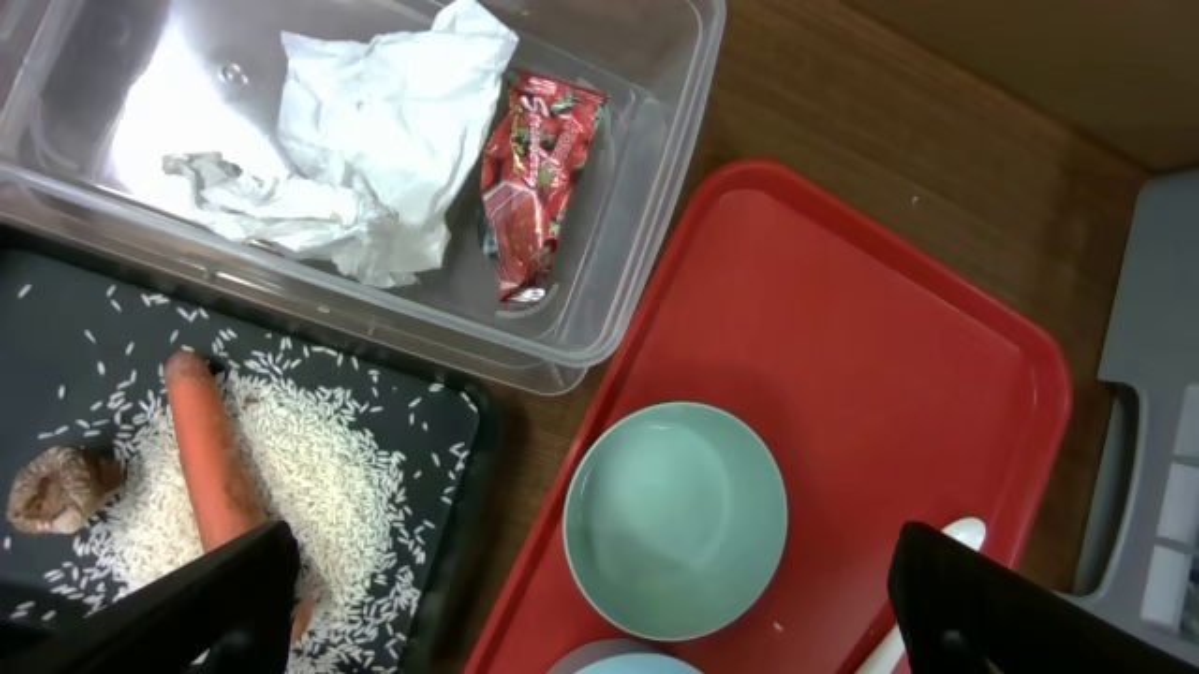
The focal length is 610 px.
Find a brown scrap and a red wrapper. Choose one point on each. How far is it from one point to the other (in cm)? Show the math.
Brown scrap: pixel (53, 491), depth ≈ 26.4 cm
Red wrapper: pixel (534, 178), depth ≈ 32.4 cm
Offset in the image plane ≈ 25.6 cm
Depth offset = 32.4 - 26.4 = 6.0 cm
Distance = √(offset in the image plane² + depth offset²) = √(25.6² + 6.0²) = 26.3 cm
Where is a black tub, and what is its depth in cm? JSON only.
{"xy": [450, 467], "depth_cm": 32.8}
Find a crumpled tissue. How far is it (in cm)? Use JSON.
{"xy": [375, 130], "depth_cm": 30.1}
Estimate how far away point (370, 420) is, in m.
0.319
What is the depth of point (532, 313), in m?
0.338
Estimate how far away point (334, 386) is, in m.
0.316
